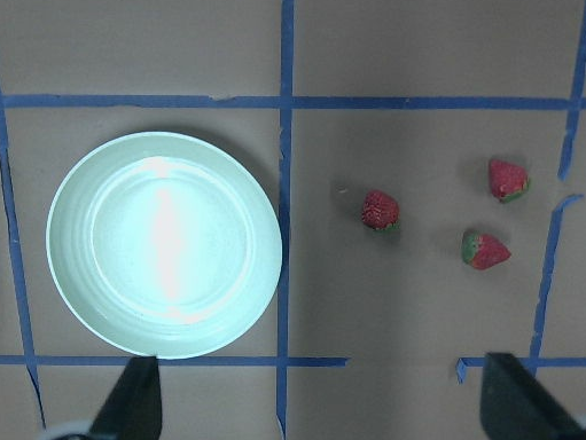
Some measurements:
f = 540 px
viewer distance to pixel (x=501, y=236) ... 476 millimeters
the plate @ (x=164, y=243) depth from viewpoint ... 463 millimeters
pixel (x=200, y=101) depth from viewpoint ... 440 millimeters
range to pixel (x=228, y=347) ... 497 millimeters
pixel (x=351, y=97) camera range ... 442 millimeters
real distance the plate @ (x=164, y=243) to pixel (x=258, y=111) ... 139 millimeters
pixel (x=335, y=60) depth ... 435 millimeters
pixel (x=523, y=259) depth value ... 482 millimeters
